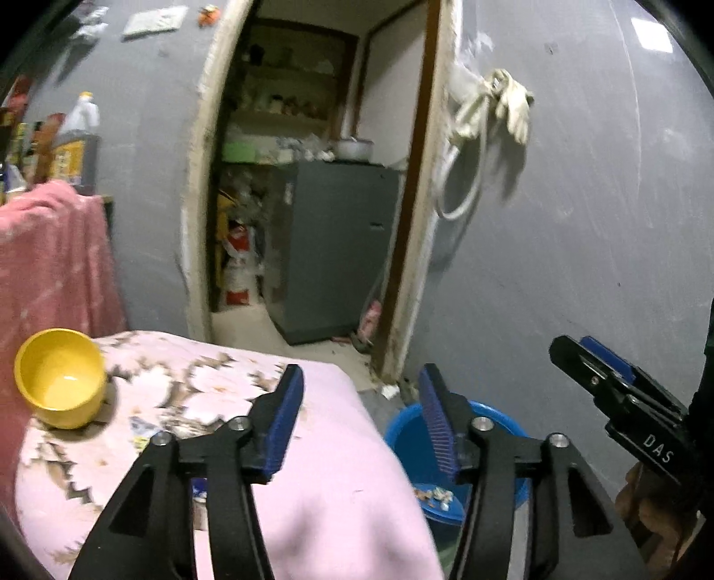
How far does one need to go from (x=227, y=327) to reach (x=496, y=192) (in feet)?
4.473

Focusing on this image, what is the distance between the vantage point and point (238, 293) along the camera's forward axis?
153.3 cm

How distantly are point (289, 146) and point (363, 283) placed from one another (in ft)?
4.019

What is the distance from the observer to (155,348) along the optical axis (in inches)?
12.38

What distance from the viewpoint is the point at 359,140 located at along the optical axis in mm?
1147

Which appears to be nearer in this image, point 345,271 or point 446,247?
point 446,247

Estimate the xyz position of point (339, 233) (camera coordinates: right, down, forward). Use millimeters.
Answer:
(-79, -287, 1140)

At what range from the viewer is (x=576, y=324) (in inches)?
20.85

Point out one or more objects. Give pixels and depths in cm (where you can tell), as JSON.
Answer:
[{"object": "basin", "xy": [410, 445], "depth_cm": 47.9}, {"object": "small wrapper", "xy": [145, 431], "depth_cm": 21.3}, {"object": "doorway", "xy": [313, 178], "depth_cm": 98.7}, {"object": "grey wall", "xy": [579, 222], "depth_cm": 49.8}, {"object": "yellow bowl", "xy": [60, 379]}, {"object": "grey fridge", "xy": [334, 249], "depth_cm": 116.1}]

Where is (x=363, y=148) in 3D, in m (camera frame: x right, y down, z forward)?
(0.026, -0.723, 1.163)

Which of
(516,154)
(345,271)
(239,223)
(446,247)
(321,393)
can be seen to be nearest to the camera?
(321,393)

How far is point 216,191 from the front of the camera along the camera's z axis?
124.7 centimetres

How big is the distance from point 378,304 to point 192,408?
1102 mm

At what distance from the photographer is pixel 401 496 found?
0.235m

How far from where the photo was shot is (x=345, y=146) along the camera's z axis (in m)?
1.152

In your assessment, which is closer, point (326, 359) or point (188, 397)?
point (188, 397)

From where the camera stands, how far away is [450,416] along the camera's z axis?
0.082 meters

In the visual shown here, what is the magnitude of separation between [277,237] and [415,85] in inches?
40.28
